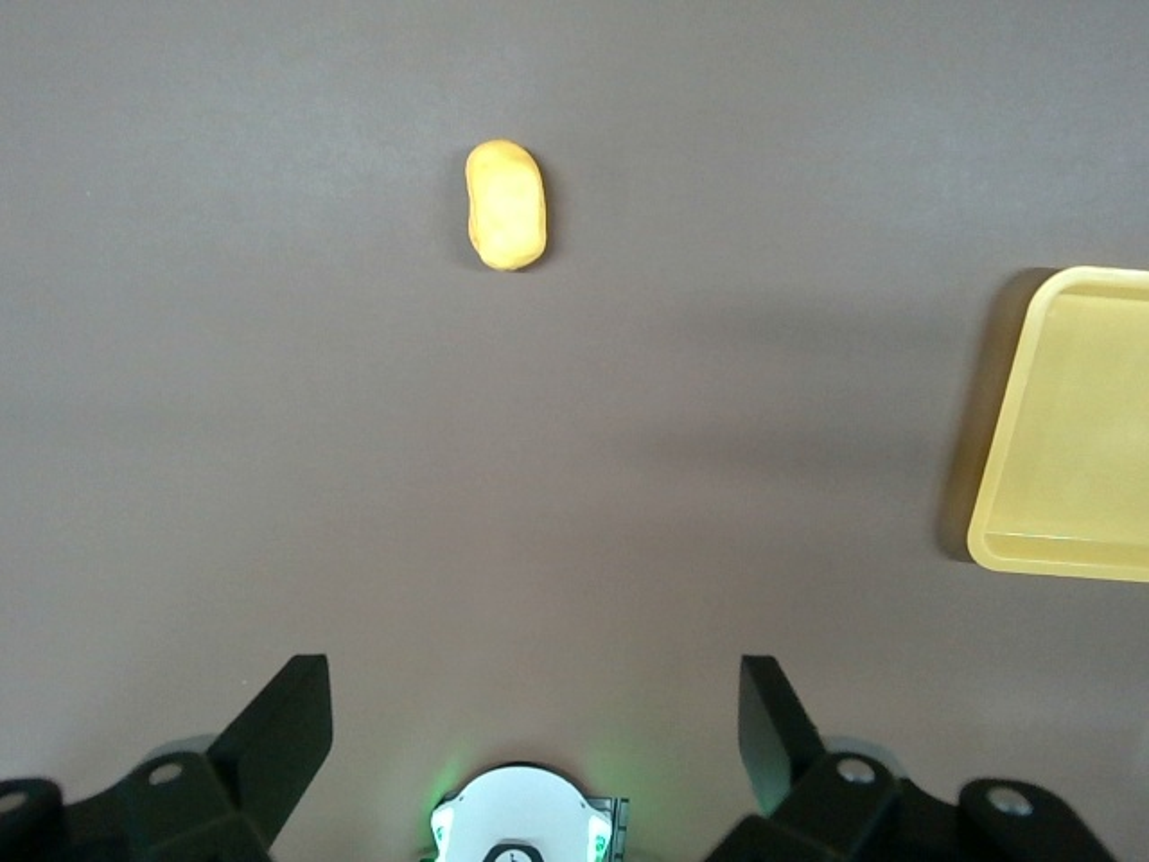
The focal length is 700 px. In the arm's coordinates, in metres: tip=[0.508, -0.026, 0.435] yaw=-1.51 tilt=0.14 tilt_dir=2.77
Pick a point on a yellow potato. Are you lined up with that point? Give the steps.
Yellow potato: at (505, 180)
Where the gripper would land: (597, 403)
Gap right in the picture ≈ -0.060 m
Gap up in the picture ≈ 0.172 m
Picture right, in the arm's axes = (cos(yaw), sin(yaw)) = (cos(-1.51), sin(-1.51)) = (0.061, -0.998)
Picture up, in the arm's axes = (-sin(yaw), cos(yaw)) = (0.998, 0.061)
Move = gap right × picture right + gap up × picture up = -0.060 × (0.061, -0.998) + 0.172 × (0.998, 0.061) = (0.168, 0.070) m
Target = tip + move = (0.508, -0.026) + (0.168, 0.070) = (0.676, 0.044) m
Distance to move = √(0.168² + 0.070²) = 0.182 m
Lined up (within 0.02 m)? 0.182 ≥ 0.02, so no
